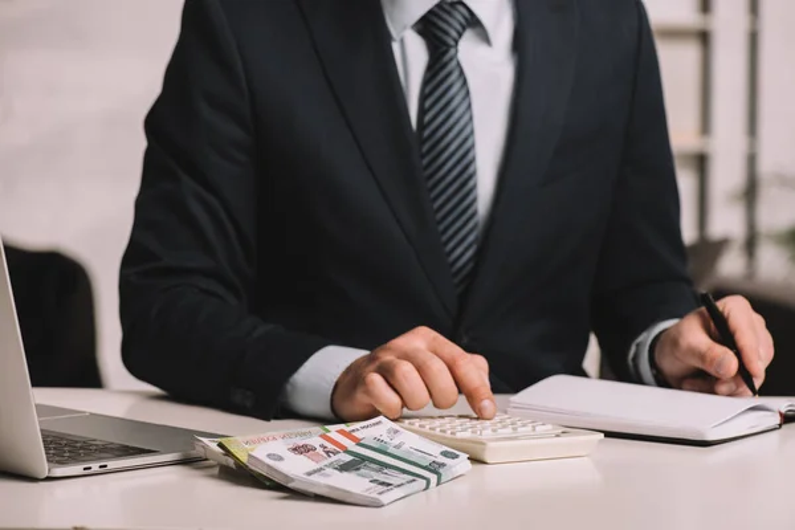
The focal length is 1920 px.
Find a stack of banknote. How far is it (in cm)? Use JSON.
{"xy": [358, 464], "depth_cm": 133.8}
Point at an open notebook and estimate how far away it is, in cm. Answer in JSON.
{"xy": [648, 410], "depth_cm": 157.1}
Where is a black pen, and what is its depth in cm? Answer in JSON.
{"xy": [726, 337], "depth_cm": 170.0}
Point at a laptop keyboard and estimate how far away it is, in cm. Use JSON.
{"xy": [84, 449], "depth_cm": 141.8}
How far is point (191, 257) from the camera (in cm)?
183.1
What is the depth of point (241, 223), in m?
1.903
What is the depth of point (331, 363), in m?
1.637
